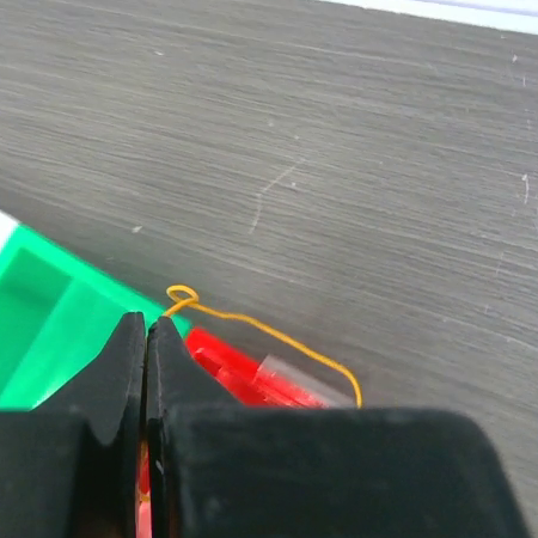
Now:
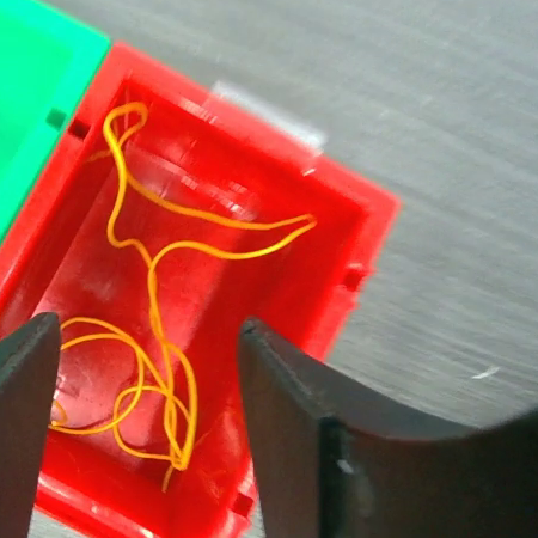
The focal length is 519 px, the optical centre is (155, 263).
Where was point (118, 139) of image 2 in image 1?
hidden
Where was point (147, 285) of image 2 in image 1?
hidden
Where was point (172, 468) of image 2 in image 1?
out of view
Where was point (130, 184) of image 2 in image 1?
hidden
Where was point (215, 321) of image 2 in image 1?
hidden
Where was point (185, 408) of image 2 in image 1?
out of view
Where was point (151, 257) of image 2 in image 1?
hidden
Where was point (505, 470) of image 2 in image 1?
on the gripper
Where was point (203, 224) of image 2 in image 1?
hidden
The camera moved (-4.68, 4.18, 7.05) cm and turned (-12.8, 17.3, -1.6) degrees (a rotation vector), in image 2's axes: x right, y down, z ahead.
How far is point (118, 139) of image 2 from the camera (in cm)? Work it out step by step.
Same point in image 1: hidden, so can't triangulate
Depth ≈ 20.6 cm
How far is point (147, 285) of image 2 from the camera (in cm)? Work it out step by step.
Same point in image 1: hidden, so can't triangulate
Depth ≈ 25.2 cm
